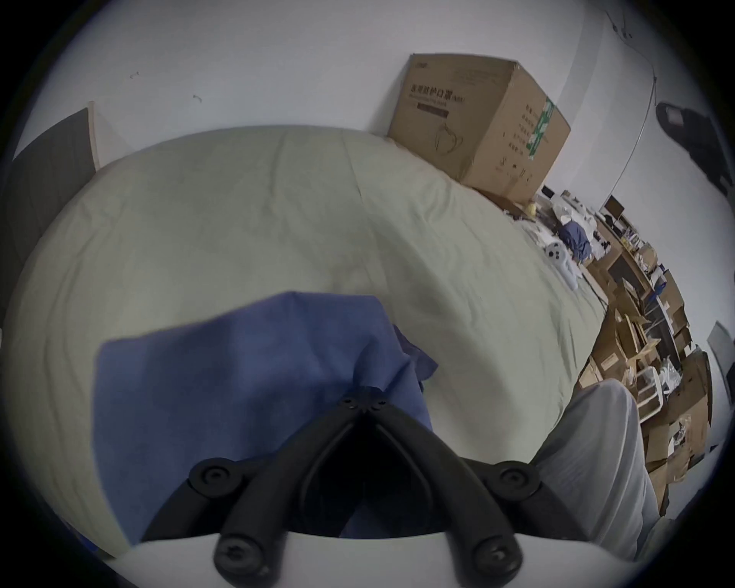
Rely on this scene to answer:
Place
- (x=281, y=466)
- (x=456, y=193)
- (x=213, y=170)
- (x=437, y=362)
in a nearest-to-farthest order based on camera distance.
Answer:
1. (x=281, y=466)
2. (x=437, y=362)
3. (x=213, y=170)
4. (x=456, y=193)

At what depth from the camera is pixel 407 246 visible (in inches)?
11.15

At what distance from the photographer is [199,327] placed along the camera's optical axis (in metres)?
0.140

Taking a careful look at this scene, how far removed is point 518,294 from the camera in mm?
292

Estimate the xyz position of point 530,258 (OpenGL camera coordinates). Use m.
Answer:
(0.374, 0.085, -0.406)

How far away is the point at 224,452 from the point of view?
0.096 metres

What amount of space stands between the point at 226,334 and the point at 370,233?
208 millimetres

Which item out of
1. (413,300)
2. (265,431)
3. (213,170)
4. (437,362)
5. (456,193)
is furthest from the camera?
(456,193)

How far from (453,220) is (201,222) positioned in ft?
1.385

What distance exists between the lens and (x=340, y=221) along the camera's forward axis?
28.2 cm

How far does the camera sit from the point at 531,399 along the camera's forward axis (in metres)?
0.177

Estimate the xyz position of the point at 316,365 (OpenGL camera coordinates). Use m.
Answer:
(-0.037, -0.050, -0.148)

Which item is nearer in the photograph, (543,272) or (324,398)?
(324,398)

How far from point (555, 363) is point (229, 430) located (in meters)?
0.371

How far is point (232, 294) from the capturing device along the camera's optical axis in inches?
6.84

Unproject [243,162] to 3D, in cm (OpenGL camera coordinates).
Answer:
(-26.7, 28.5, -36.1)

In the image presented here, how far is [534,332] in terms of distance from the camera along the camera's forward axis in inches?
9.69

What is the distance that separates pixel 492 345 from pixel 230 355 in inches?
9.82

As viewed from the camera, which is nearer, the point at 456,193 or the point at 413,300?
the point at 413,300

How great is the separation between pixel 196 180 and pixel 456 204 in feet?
1.821

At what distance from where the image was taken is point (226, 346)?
0.137 meters

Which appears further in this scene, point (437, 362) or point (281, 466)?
point (437, 362)

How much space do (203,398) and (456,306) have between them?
254 mm
